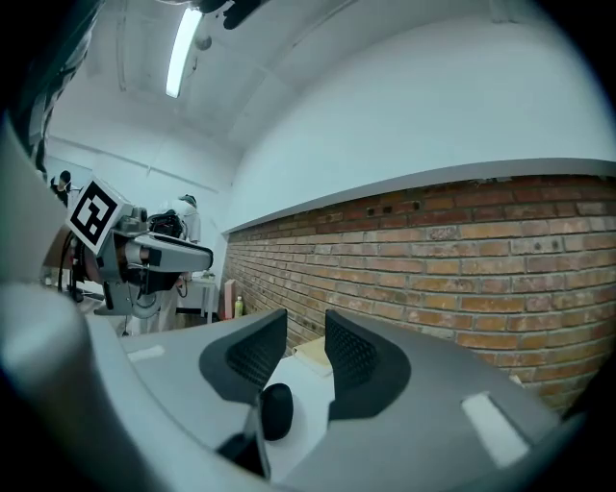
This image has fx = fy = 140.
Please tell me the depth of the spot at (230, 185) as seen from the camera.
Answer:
243.8 centimetres
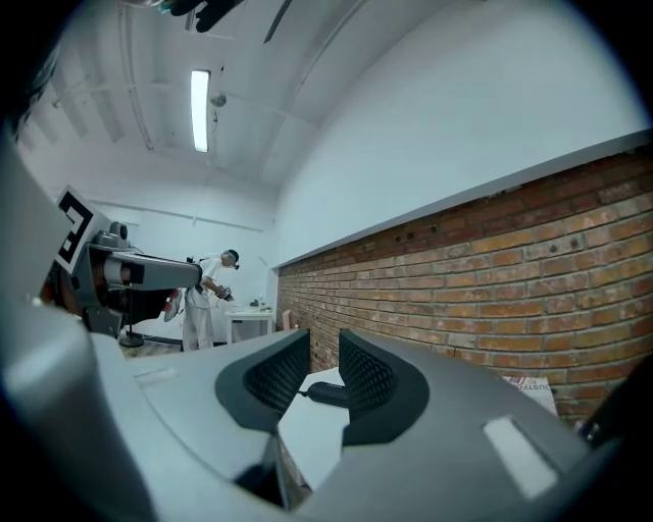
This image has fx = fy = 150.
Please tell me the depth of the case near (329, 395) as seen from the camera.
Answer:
36.7 centimetres
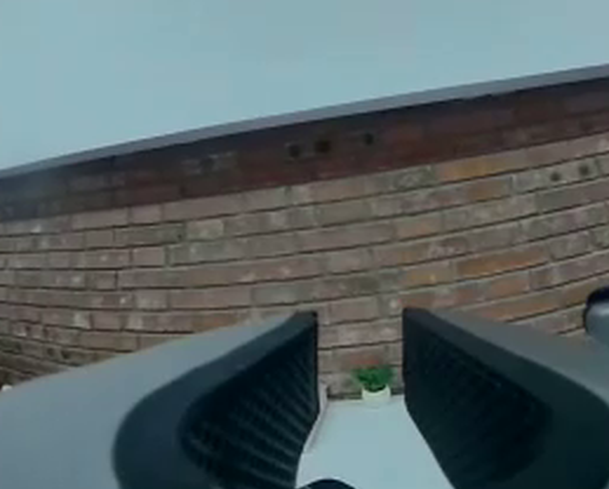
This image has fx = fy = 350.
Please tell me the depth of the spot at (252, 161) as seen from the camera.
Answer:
91.1 centimetres
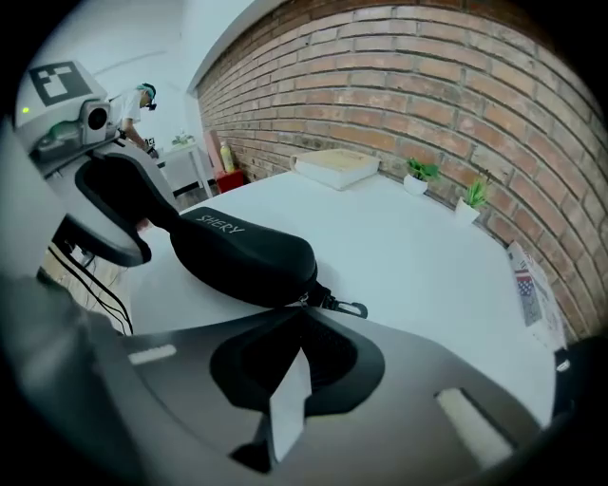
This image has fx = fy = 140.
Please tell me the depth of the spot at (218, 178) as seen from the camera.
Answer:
92.1 centimetres
